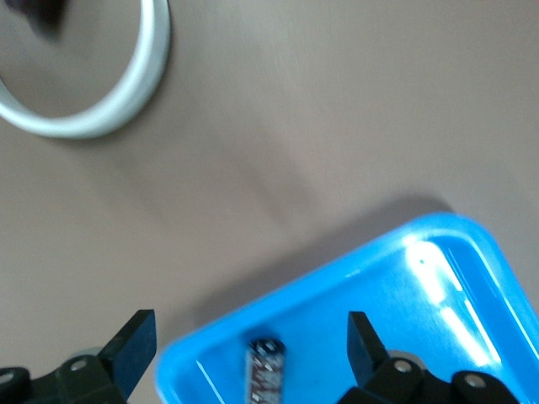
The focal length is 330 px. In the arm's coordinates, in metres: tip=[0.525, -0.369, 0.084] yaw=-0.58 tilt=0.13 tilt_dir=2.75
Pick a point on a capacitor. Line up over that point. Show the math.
Capacitor: pixel (267, 379)
Where the gripper would land: (273, 272)
Gap right in the image ≈ -0.003 m
Gap up in the image ≈ -0.072 m
Image right, in the arm's axes = (cos(yaw), sin(yaw)) = (cos(-0.58), sin(-0.58)) = (0.836, -0.548)
Image up, in the arm's axes = (-sin(yaw), cos(yaw)) = (0.548, 0.836)
Move = gap right × image right + gap up × image up = -0.003 × (0.836, -0.548) + (-0.072) × (0.548, 0.836) = (-0.042, -0.059) m
Target = tip + move = (0.525, -0.369) + (-0.042, -0.059) = (0.483, -0.428) m
Distance to move = √((-0.042)² + (-0.059)²) = 0.072 m
Already lined up (within 0.02 m)? 0.072 ≥ 0.02, so no
